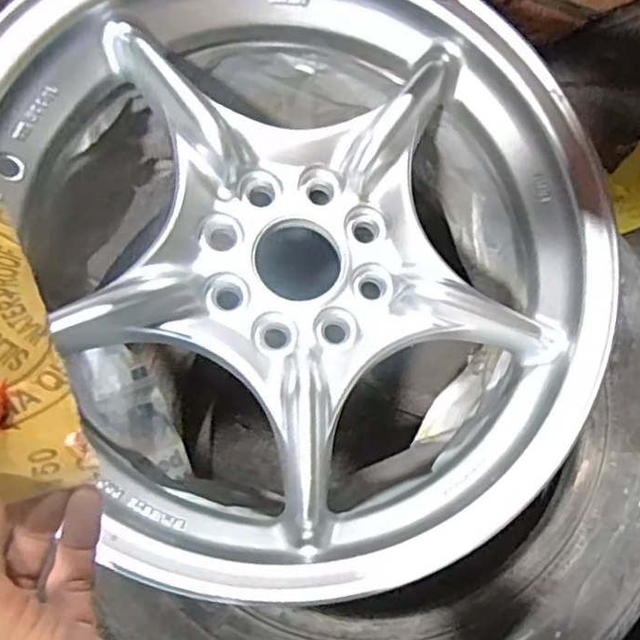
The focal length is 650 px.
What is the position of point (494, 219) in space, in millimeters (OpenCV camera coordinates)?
(146, -79, 530)

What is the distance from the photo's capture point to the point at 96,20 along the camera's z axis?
0.44 m

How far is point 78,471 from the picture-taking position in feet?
0.89

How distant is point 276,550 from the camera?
37.6 centimetres

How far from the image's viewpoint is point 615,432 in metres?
0.50

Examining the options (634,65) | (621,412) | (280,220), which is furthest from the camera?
(634,65)

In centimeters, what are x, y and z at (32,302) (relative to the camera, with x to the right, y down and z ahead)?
(-10.7, -0.4, 26.7)

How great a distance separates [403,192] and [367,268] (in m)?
0.06

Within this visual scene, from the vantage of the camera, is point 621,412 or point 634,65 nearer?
point 621,412

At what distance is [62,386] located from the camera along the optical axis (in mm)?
269

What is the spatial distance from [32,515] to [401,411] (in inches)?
18.64

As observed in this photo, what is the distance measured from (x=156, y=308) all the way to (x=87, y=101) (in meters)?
0.15

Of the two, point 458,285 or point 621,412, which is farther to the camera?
point 621,412

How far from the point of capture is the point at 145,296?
388mm

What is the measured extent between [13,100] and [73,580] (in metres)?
0.29

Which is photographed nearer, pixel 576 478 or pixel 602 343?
pixel 602 343

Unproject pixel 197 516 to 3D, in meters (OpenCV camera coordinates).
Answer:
(-0.072, 0.122, 0.396)

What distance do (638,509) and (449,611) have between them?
6.65 inches

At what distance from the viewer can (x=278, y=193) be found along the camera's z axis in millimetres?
432

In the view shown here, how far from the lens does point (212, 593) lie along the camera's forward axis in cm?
34.9

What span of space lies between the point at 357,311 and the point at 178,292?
109 mm

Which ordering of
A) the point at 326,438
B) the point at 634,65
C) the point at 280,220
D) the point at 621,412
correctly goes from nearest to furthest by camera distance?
the point at 326,438
the point at 280,220
the point at 621,412
the point at 634,65

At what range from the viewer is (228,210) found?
1.401 feet
